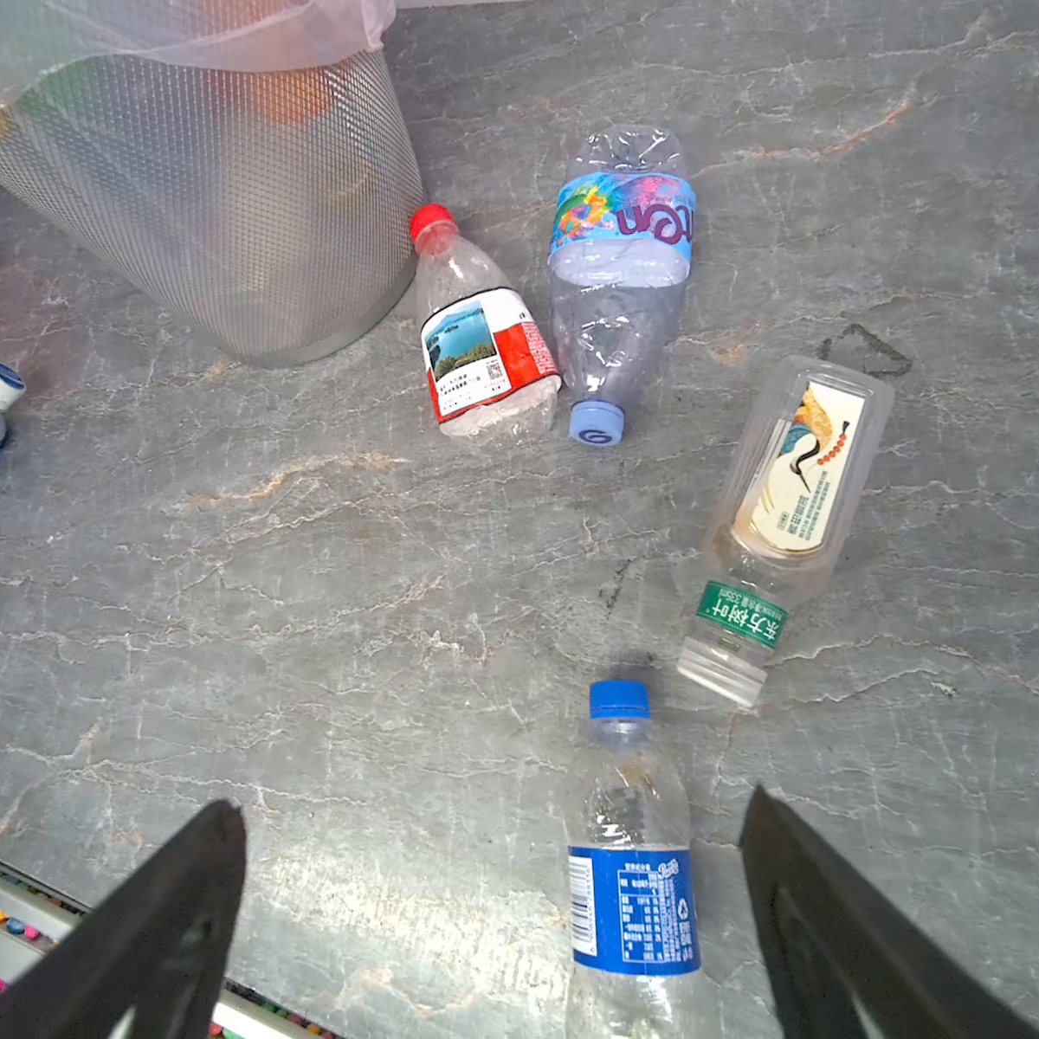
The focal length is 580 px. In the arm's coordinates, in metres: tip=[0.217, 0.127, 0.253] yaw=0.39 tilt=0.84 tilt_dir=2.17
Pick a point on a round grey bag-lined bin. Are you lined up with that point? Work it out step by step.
Round grey bag-lined bin: pixel (238, 185)
Going straight down, the gripper lands at: (587, 768)
Gap right in the image ≈ -0.154 m
Gap up in the image ≈ 0.258 m
Image right, in the arm's axes = (cos(yaw), sin(yaw)) = (cos(0.39), sin(0.39)) = (0.925, 0.380)
Image up, in the arm's axes = (-sin(yaw), cos(yaw)) = (-0.380, 0.925)
Move = gap right · image right + gap up · image up = -0.154 · (0.925, 0.380) + 0.258 · (-0.380, 0.925) = (-0.240, 0.180) m
New position = tip + move = (0.217, 0.127) + (-0.240, 0.180) = (-0.023, 0.307) m
Distance to move = √((-0.240)² + 0.180²) = 0.300 m
Lined up (within 0.02 m)? 0.300 ≥ 0.02, so no
